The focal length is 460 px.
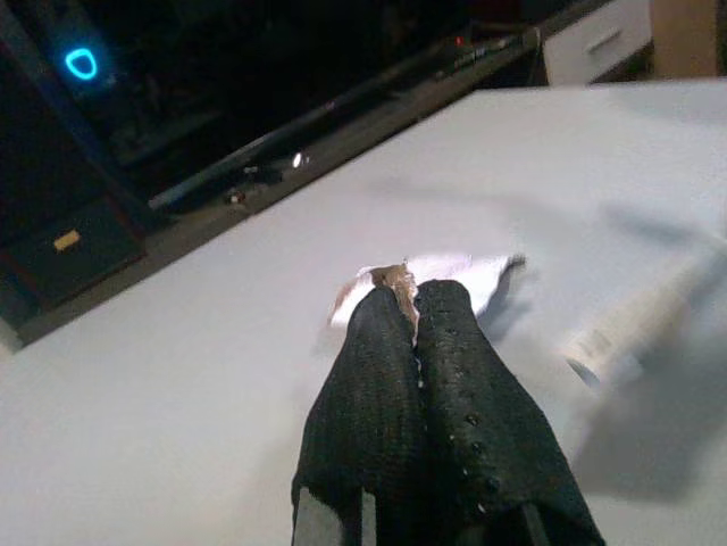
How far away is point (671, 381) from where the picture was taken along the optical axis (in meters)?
0.183

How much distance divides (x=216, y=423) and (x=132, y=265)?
0.836m

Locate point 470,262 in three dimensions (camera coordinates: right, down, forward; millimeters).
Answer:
(59, -6, 263)

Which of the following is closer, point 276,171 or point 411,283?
point 411,283

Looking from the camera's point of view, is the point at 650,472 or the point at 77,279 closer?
the point at 650,472

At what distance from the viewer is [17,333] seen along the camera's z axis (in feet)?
3.029

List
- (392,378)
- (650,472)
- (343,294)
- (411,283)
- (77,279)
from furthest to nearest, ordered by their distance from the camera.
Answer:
1. (77,279)
2. (343,294)
3. (650,472)
4. (411,283)
5. (392,378)

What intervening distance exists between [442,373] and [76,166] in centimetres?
103.5

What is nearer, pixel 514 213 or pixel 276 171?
pixel 514 213

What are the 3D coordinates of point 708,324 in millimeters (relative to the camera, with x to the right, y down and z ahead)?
(145, 22, 196)

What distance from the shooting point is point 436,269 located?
267 millimetres

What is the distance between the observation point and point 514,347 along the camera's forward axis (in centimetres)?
22.9

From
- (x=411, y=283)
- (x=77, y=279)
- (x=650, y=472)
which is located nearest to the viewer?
(x=411, y=283)

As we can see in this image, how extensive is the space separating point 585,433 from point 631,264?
10.9 cm

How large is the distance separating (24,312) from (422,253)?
96.2 cm

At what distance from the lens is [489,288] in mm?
250

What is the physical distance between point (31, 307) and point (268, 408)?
953 mm

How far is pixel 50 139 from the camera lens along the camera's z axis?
0.863m

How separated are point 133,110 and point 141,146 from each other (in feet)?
0.253

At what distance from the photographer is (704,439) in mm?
161

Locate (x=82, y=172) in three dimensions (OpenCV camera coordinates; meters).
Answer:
(-0.561, -0.199, 0.902)

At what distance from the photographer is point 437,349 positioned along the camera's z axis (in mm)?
70

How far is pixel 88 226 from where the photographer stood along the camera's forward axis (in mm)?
932
